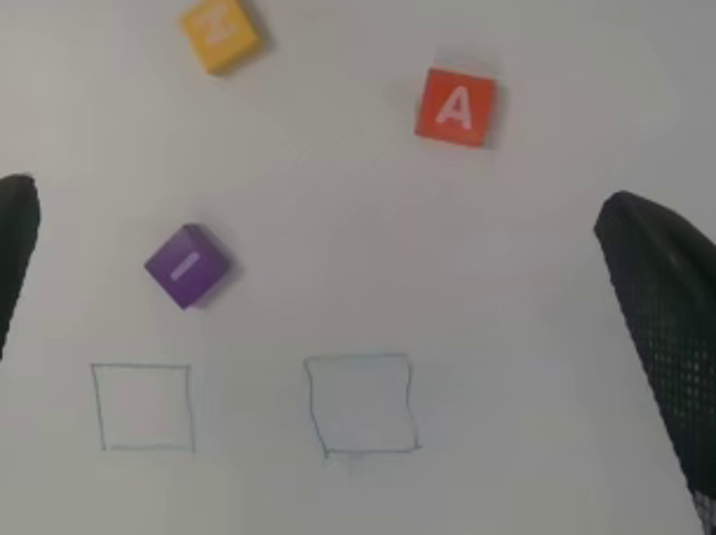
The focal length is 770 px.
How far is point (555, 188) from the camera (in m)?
0.34
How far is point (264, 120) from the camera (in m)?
0.37
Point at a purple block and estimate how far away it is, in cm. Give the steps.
Position in the image: (186, 266)
Opposite edges: (163, 288), (212, 244)
Span in pixels = √((212 - 163)² + (288 - 244)²) = 66 px
Physical span ≈ 3.2 cm
Depth = focal length × physical span / span in pixels = 770 × 3.2 / 66 = 37.3 cm
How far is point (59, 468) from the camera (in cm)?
40.1
